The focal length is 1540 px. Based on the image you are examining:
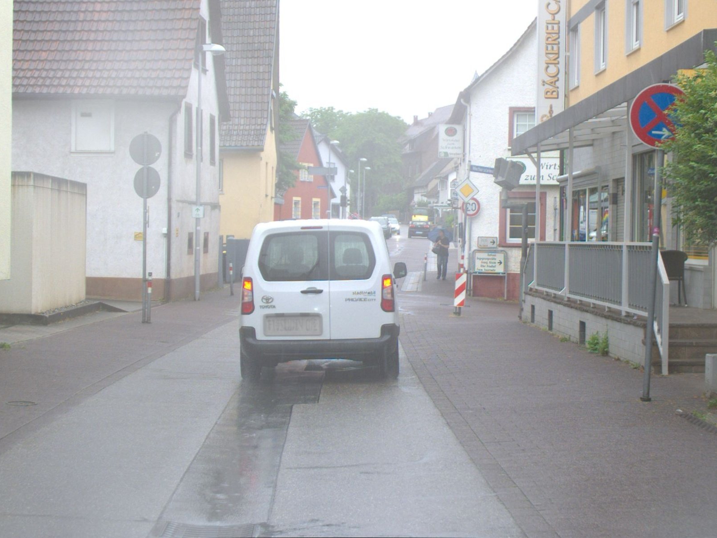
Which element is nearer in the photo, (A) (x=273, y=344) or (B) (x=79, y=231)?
(A) (x=273, y=344)

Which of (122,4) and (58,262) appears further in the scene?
(122,4)

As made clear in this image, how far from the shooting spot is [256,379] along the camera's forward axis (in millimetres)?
16376

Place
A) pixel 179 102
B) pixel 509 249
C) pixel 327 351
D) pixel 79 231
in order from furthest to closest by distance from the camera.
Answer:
pixel 509 249
pixel 179 102
pixel 79 231
pixel 327 351

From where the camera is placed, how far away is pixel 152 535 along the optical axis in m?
8.08

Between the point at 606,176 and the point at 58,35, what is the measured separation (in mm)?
16627

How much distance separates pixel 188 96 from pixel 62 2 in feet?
16.9

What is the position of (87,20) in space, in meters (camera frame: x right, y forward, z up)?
(-7.00, 39.49, 6.35)

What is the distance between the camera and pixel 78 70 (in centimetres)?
3846

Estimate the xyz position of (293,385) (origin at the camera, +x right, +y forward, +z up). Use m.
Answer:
(-0.69, 16.39, -1.24)

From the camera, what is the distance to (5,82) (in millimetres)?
19367

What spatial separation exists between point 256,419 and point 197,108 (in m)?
23.5

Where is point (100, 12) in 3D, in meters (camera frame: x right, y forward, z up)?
(-6.67, 39.59, 6.58)

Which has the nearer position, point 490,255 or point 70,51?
point 70,51

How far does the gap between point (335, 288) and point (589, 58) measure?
18079mm

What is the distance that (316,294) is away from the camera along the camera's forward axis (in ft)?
53.7

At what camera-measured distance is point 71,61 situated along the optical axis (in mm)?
38685

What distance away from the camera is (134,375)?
17529 millimetres

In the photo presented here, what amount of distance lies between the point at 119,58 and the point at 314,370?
935 inches

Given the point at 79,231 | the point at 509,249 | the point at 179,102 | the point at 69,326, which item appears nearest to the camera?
the point at 69,326

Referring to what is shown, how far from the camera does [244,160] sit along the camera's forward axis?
5373cm

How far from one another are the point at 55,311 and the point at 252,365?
11546 millimetres

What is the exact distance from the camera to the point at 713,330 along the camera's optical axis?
17.5 meters
